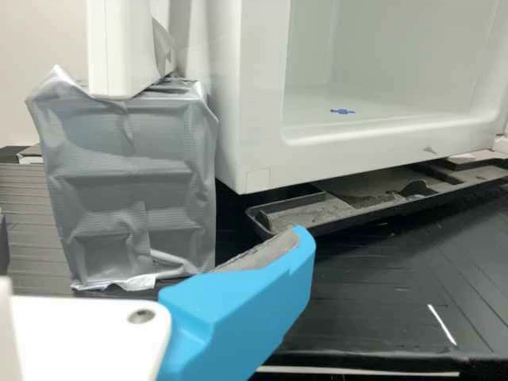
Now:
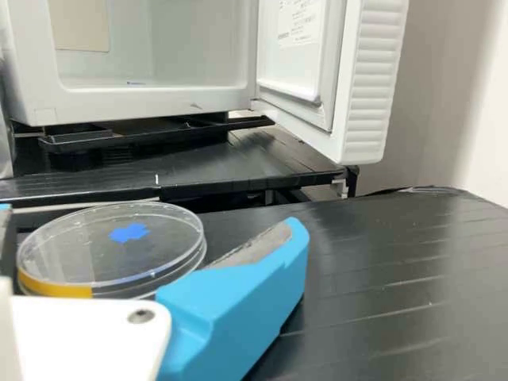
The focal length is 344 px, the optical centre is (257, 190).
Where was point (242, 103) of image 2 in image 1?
[485, 141]
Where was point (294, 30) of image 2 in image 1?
out of view
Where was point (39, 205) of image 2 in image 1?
[270, 361]
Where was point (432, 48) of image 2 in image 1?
out of view
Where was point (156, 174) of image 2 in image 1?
[430, 301]
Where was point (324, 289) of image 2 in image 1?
out of view
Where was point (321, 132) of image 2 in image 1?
out of view
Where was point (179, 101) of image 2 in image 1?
[413, 146]
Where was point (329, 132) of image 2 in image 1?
out of view
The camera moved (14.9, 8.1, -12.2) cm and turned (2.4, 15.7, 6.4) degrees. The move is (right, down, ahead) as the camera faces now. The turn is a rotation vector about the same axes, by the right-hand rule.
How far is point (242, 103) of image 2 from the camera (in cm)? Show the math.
In image 1: (485, 141)
Lens distortion: small
Corrected for the turn = (485, 141) rotated by (-2.4, -15.7, -6.4) degrees = (362, 144)
Disparity in x = 362 - 242 = 120 px
Pixels from centre = 362 - 257 = 105 px
Depth = (focal length · move right - pixels from centre · move ahead) / disparity = (344 · 14.9 - 105 · (-12.2)) / 120 = (5125.6 - (-1281)) / 120 = 6406.6 / 120 = 53.4 cm
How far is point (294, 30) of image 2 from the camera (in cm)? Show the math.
In image 1: out of view, so can't triangulate
Estimated depth ≈ 34.9 cm
